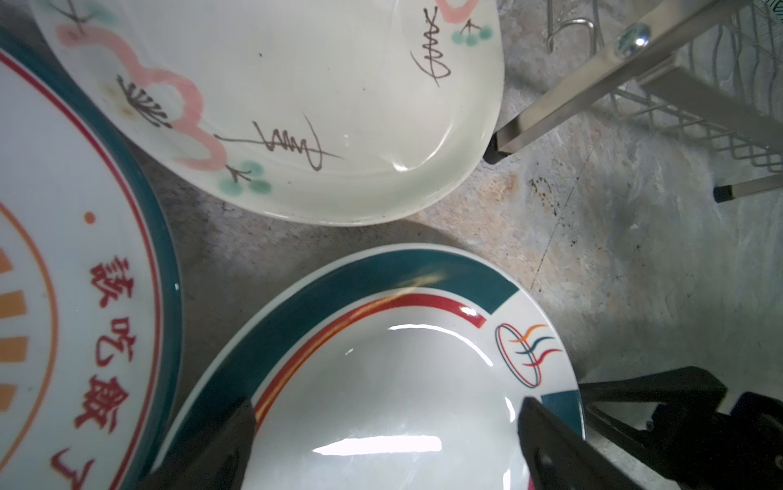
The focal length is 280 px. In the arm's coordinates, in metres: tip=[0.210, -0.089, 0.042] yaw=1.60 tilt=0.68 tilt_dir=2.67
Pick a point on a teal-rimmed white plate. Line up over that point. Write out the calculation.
Teal-rimmed white plate: at (387, 364)
Spot straight below the gripper: (357, 381)
Gap right in the image ≈ 0.015 m
Gap up in the image ≈ 0.005 m
Image right, in the arm's axes = (cos(yaw), sin(yaw)) = (cos(1.60), sin(1.60)) = (-0.029, 1.000)
Image up, in the arm's axes = (-sin(yaw), cos(yaw)) = (-1.000, -0.029)
Move = gap right × image right + gap up × image up = 0.015 × (-0.029, 1.000) + 0.005 × (-1.000, -0.029) = (-0.005, 0.015) m
Target = tip + move = (0.210, -0.089) + (-0.005, 0.015) = (0.205, -0.074) m
Distance to move = √((-0.005)² + 0.015²) = 0.016 m
Lined up already (within 0.02 m)? 0.016 < 0.02, so yes
